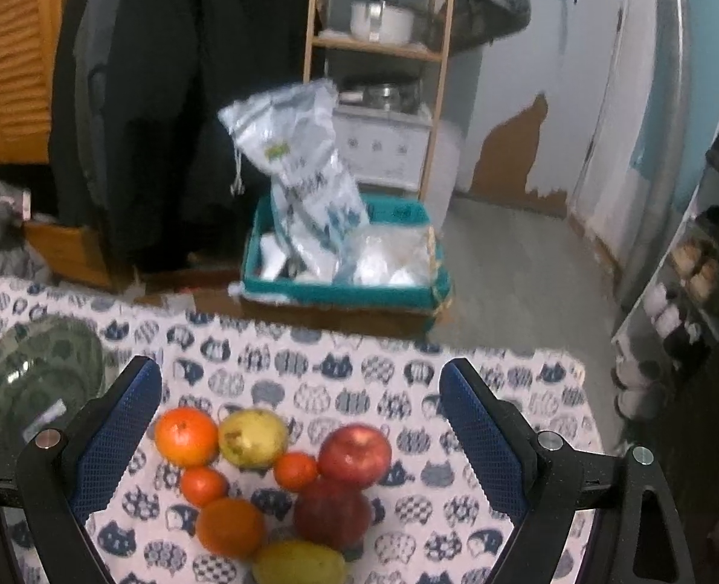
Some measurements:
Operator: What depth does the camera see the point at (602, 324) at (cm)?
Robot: 118.4 cm
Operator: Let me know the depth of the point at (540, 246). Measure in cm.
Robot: 150.2 cm
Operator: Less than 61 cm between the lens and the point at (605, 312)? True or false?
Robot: false
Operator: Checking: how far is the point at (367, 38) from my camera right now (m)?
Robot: 0.665 m
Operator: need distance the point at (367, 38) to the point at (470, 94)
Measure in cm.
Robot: 44.9 cm
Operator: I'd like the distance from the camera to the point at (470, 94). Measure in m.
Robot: 0.977 m
